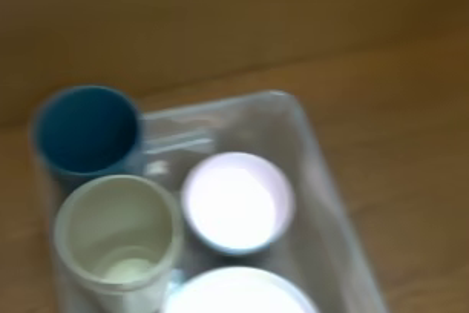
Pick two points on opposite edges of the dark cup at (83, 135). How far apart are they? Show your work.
Real span ≈ 9.0 cm
Endpoints: (36, 149), (139, 121)
Span in the image = √((139 - 36)² + (149 - 121)²) = 107 px
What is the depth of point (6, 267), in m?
0.563
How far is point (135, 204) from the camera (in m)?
0.435
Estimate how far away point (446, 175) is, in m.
0.707
